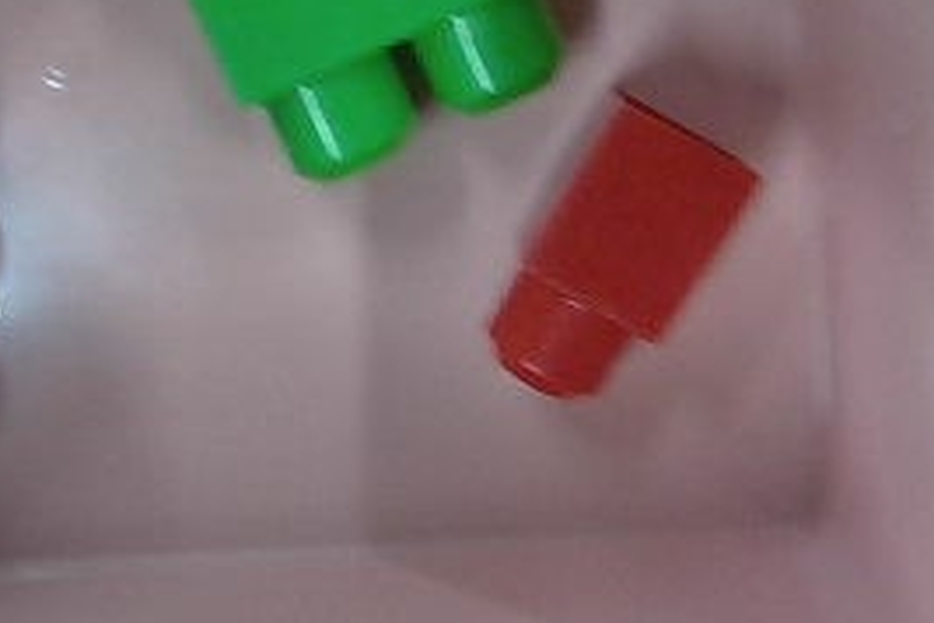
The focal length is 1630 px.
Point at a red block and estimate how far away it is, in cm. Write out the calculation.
Pixel: (655, 197)
Endpoints: (544, 389), (691, 134)
Size in the image = sqrt((691 - 544)^2 + (389 - 134)^2) = 294 px
True size: about 5.7 cm
Depth = focal length * true size / size in the image = 1630 * 5.7 / 294 = 31.6 cm
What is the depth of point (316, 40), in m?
0.30
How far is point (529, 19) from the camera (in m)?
0.30
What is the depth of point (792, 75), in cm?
32.5
